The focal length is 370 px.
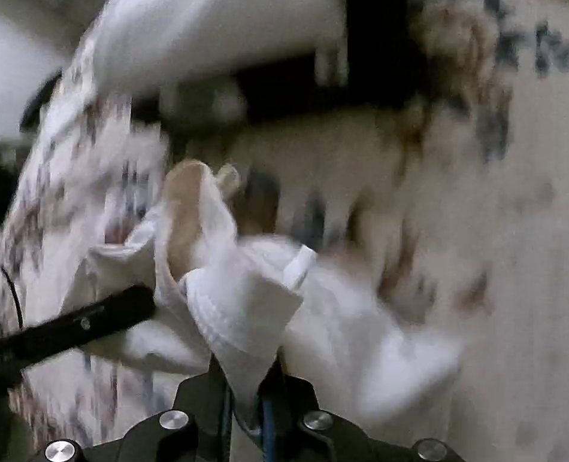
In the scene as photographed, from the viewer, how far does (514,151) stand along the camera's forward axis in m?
0.203

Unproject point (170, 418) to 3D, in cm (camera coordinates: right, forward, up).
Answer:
(-2.6, 7.5, -4.4)

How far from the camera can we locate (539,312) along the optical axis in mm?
169

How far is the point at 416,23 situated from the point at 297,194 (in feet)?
0.612

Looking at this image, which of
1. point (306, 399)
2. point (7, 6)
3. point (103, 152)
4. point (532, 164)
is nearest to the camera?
point (306, 399)

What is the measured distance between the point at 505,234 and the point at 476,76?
0.395 ft

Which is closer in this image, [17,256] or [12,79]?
[17,256]

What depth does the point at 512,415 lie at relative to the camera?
6.21 inches

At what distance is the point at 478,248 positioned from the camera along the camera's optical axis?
0.202 meters

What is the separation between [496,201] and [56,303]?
20.52 inches

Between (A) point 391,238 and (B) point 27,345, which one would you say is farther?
(A) point 391,238

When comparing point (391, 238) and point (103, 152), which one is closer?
point (391, 238)

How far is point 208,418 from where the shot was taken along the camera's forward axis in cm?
8.0

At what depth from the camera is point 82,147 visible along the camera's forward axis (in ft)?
1.758

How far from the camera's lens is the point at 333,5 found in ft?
0.662

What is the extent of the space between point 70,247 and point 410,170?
45.2 centimetres

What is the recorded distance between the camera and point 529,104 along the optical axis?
20.2cm

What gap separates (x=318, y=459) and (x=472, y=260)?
0.572 ft

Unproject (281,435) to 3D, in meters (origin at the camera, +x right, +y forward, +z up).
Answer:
(0.000, 0.074, -0.046)

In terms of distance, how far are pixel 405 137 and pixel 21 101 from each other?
2.179m

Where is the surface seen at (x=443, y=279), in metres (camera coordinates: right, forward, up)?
(0.098, 0.209, -0.029)

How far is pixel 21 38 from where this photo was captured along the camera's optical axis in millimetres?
1508

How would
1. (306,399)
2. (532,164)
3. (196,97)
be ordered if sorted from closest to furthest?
(306,399), (532,164), (196,97)
